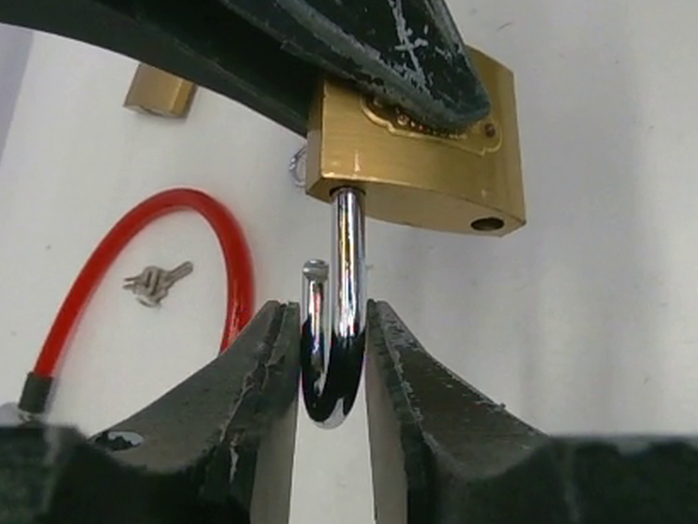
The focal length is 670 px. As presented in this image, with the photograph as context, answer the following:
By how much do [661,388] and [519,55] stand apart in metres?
0.147

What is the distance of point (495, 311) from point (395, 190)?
0.148 meters

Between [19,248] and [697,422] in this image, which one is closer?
[697,422]

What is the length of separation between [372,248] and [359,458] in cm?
9.3

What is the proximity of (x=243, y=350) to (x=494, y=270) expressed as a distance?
17.7 centimetres

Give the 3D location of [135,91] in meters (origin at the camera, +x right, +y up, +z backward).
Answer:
(-0.150, 0.120, -0.460)

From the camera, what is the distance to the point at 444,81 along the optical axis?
0.130 m

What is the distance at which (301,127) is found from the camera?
0.144 m

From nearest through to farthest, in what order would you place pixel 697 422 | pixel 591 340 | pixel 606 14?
pixel 697 422
pixel 591 340
pixel 606 14

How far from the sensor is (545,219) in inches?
10.27

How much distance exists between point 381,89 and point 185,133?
33.3 centimetres

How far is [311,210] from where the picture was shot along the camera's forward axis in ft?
1.127

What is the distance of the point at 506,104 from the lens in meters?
0.148

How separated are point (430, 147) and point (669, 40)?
0.163m

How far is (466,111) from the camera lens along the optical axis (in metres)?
0.132

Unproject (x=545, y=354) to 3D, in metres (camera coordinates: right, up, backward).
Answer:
(0.072, -0.034, -0.249)

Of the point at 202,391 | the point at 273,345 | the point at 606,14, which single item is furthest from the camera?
the point at 606,14

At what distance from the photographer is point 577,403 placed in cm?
23.7

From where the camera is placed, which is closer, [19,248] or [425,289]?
[425,289]

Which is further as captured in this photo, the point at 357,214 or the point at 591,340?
the point at 591,340

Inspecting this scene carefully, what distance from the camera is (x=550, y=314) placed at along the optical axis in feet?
0.824

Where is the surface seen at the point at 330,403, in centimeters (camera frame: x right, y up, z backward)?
(-0.4, -2.6, -12.5)

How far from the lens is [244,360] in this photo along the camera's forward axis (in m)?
0.106
